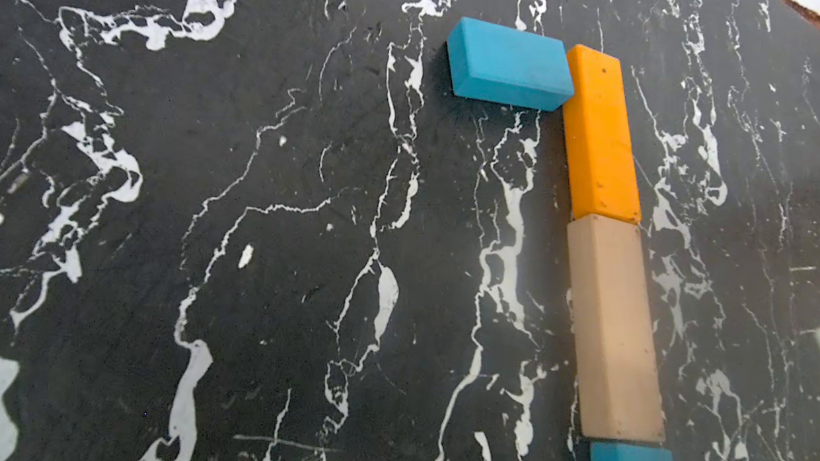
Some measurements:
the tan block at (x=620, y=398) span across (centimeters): 3.3
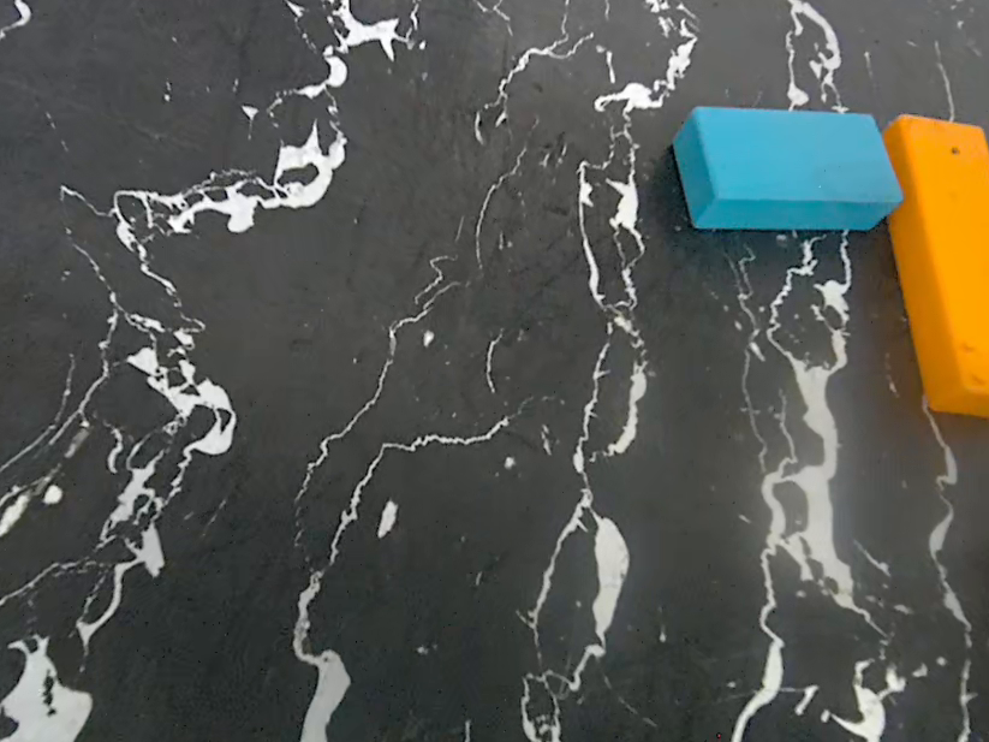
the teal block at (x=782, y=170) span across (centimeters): 3.3
